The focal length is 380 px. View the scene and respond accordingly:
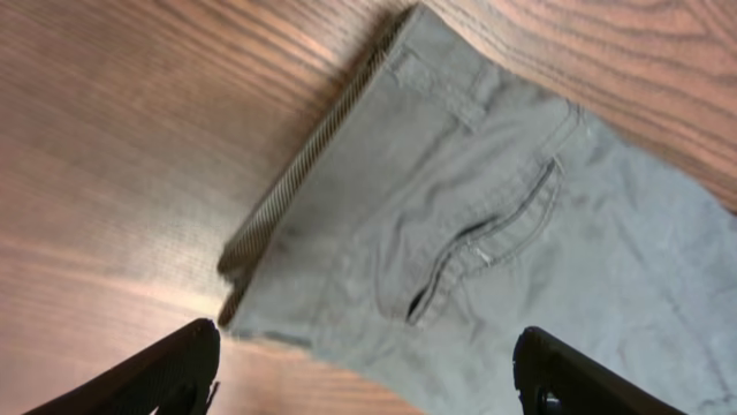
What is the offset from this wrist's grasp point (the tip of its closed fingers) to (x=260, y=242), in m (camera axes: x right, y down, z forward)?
(-0.062, -0.014, 0.120)

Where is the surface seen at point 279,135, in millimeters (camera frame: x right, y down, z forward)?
(-48, -38, 197)

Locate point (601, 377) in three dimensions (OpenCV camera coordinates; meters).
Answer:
(0.041, 0.030, 0.066)

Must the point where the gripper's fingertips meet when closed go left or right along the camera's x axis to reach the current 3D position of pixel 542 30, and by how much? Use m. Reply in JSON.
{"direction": "right", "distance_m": 0.094}

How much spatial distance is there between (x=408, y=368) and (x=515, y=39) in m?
0.227

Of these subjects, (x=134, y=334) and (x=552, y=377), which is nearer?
(x=552, y=377)

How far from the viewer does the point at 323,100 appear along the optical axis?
0.194 m

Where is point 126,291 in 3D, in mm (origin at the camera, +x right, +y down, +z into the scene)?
(-143, 49, 218)

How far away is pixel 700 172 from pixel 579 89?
0.407 feet

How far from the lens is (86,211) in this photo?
7.71 inches

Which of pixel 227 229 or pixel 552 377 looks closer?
pixel 552 377

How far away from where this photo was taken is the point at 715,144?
0.821 feet

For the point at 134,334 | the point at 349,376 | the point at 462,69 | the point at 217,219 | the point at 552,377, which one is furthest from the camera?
the point at 349,376

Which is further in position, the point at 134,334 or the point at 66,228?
the point at 134,334

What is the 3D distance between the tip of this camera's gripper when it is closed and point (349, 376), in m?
0.204

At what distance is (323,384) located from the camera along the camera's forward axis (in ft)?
0.907

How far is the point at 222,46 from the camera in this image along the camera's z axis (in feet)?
0.577

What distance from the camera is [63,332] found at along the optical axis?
222mm

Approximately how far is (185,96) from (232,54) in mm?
31

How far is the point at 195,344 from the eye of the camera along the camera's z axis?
0.083 meters

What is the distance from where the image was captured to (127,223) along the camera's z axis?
7.96 inches

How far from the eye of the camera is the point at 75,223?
19.7 cm

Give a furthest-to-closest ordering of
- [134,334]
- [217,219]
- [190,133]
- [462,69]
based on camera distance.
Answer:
[134,334] > [217,219] > [190,133] > [462,69]

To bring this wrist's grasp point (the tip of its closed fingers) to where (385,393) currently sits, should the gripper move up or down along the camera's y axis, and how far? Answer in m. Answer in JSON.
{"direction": "down", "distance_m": 0.111}

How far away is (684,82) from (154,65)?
11.76 inches

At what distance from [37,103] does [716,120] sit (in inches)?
15.29

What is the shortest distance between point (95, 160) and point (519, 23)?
229mm
